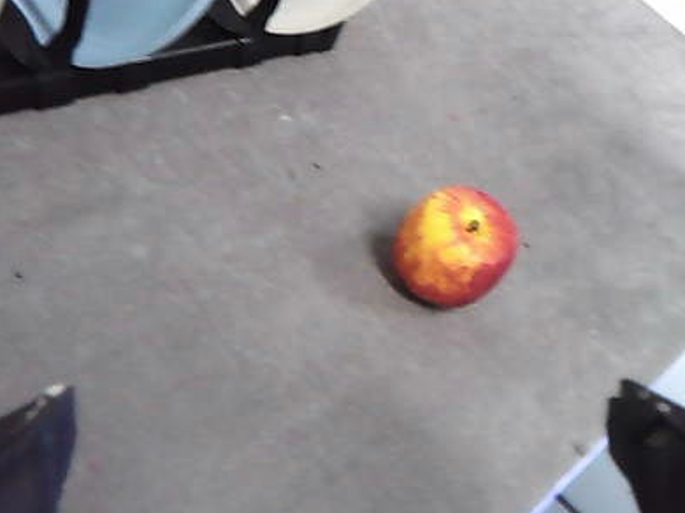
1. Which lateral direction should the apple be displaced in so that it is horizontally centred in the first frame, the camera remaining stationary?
left
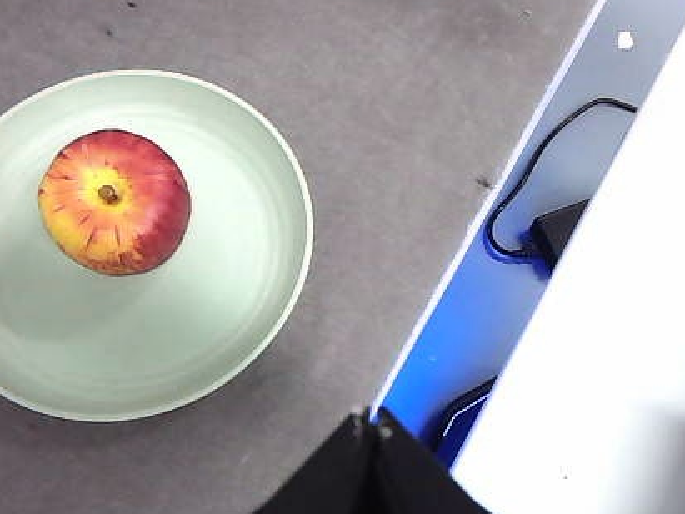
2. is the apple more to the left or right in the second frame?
left
